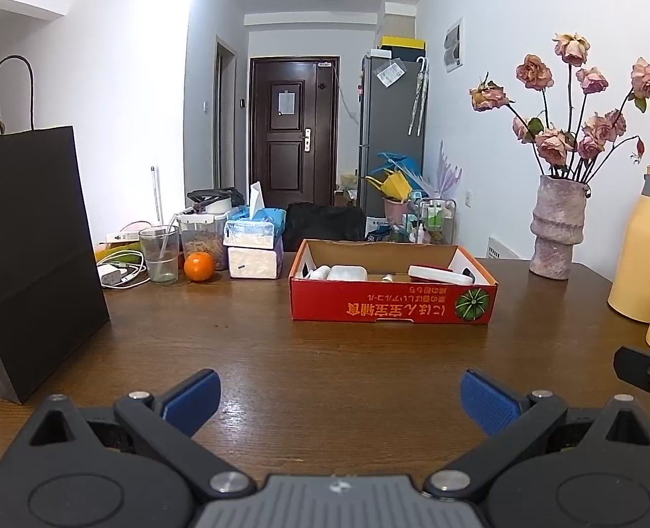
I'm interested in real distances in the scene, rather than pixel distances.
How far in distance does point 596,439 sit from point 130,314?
66.8cm

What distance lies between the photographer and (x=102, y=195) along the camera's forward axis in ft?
9.384

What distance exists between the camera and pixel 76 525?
0.039m

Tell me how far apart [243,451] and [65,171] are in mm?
465

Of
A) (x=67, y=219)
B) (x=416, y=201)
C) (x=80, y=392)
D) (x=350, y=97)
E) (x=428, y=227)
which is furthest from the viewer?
(x=350, y=97)

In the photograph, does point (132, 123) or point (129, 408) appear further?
point (132, 123)

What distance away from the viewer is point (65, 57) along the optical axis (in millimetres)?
2434

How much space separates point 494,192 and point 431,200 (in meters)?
0.501

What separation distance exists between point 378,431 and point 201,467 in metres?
0.335

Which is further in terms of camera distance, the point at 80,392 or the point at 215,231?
the point at 215,231

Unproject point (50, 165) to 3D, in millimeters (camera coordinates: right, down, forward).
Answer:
(-393, -145, 422)

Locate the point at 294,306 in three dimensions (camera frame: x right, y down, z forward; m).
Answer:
(-0.048, 0.066, 0.582)

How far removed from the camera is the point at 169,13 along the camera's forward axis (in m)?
2.374

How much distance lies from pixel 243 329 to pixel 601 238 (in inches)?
40.11

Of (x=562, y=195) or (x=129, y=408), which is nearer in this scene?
(x=129, y=408)

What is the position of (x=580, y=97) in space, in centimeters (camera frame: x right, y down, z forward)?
(82.9, -56.3, 94.4)

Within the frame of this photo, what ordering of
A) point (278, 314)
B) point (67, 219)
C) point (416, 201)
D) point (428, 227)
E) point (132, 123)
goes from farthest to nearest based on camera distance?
1. point (132, 123)
2. point (416, 201)
3. point (428, 227)
4. point (278, 314)
5. point (67, 219)

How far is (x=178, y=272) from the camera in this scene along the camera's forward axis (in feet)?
2.454

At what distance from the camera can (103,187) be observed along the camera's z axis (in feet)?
9.313

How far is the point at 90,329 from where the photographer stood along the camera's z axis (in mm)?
513

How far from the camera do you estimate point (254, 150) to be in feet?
16.033

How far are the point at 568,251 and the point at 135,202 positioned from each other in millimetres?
3084

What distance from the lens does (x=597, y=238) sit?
3.032 feet
